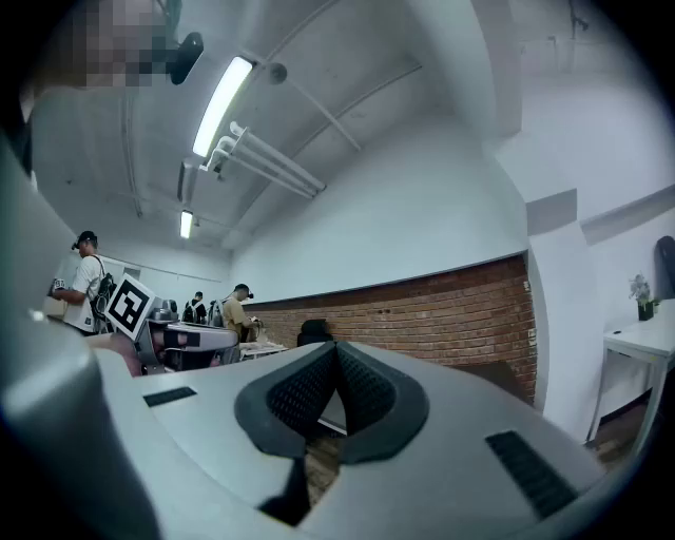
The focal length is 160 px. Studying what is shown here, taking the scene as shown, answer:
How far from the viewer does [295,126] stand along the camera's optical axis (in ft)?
4.786

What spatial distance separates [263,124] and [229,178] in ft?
3.609

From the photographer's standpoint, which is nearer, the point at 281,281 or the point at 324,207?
the point at 324,207

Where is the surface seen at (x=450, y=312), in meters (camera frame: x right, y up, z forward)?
(0.779, -0.324, 0.959)

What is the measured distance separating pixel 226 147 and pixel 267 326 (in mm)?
2650

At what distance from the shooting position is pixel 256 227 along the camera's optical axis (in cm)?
336.5

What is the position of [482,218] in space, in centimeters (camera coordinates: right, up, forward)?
(93.4, 31.0, 81.0)

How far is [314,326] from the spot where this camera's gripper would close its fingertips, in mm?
1628

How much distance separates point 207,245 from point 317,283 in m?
4.481

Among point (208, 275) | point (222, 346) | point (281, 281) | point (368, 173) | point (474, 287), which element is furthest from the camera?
point (208, 275)

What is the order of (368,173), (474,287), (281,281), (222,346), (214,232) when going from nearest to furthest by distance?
(222,346) → (474,287) → (368,173) → (281,281) → (214,232)

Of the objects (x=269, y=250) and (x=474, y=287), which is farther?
(x=269, y=250)

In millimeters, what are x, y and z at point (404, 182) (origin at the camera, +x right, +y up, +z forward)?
(565, 723, 1234)

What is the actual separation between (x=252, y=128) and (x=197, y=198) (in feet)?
5.985

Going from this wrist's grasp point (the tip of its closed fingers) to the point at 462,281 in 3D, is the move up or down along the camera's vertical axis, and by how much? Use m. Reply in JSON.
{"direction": "down", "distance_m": 0.049}

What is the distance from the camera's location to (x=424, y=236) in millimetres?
1060

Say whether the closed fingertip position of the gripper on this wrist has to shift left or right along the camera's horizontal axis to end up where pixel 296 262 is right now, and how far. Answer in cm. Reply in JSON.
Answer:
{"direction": "left", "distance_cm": 54.4}

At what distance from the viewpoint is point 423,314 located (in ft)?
3.544

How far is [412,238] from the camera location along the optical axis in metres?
1.116

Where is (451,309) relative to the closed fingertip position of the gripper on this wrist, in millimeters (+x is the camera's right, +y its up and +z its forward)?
(793, -249, 852)

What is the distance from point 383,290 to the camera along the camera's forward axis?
4.389 ft

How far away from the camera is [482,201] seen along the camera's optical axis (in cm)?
81.7

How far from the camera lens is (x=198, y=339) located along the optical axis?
132 millimetres

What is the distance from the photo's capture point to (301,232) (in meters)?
2.105

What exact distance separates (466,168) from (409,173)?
1.551 feet

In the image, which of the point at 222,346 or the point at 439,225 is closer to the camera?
the point at 222,346

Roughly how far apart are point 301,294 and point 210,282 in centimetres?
387.7
